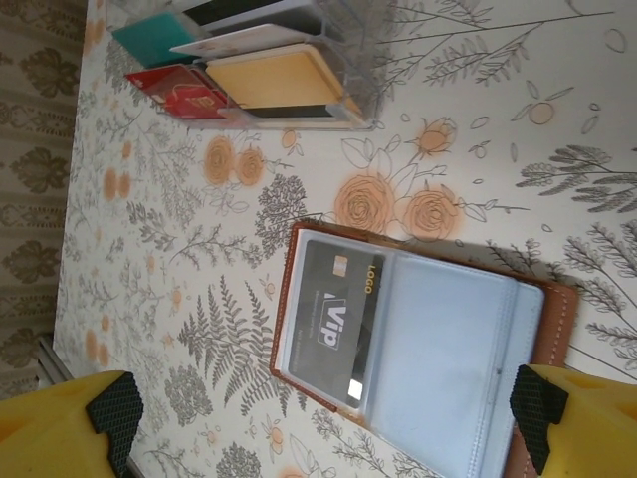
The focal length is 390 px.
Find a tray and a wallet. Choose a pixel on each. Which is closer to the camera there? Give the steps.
Tray: at (360, 99), depth ~ 20.3 cm
Wallet: at (449, 339), depth ~ 17.3 cm
Depths: 17.3 < 20.3
Answer: wallet
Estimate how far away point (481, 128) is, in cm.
17.9
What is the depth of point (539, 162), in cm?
16.3
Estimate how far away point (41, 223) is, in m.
0.584
